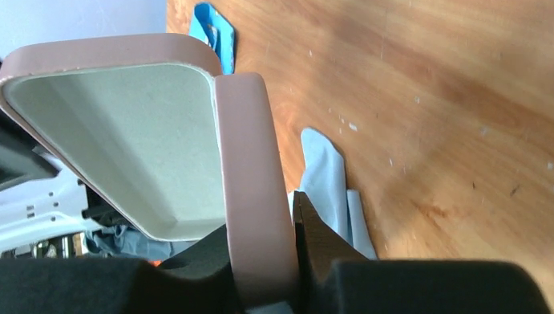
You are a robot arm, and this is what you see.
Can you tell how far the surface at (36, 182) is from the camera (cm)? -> ~46.1 cm
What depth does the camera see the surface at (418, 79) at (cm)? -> ~17.6 cm
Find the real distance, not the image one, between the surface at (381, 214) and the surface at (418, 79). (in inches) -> ~3.4 in
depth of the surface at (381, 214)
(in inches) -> ~8.4 in
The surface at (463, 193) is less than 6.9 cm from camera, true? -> No
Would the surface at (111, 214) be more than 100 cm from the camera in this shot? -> No
